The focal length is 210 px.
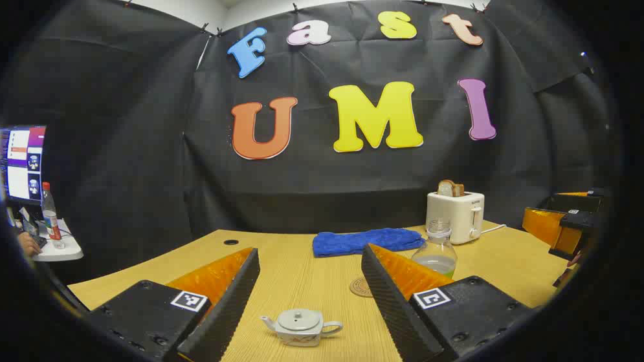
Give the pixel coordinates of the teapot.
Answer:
(301, 327)

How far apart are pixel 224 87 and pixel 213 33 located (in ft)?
2.160

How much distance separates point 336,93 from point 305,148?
28.6 centimetres

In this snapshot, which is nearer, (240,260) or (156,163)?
(240,260)

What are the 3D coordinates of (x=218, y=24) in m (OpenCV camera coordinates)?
(-0.739, -1.278, 0.932)

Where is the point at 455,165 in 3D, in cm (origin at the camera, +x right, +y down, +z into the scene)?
(51.0, -5.3, 66.7)

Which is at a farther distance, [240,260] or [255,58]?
[255,58]

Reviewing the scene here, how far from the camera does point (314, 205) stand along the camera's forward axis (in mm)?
775

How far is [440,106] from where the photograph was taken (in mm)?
667

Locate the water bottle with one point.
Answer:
(437, 249)

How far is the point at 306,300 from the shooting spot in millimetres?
337

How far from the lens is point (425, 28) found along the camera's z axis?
678mm

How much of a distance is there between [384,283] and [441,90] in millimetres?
869

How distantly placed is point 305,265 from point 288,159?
0.465m

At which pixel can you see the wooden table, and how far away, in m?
[296,277], 0.438 m

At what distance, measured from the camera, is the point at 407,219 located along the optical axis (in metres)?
0.727

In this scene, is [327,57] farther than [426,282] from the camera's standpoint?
Yes

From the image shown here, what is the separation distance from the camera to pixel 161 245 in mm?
679

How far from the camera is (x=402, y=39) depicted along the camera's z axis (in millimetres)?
704

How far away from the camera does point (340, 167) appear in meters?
0.760
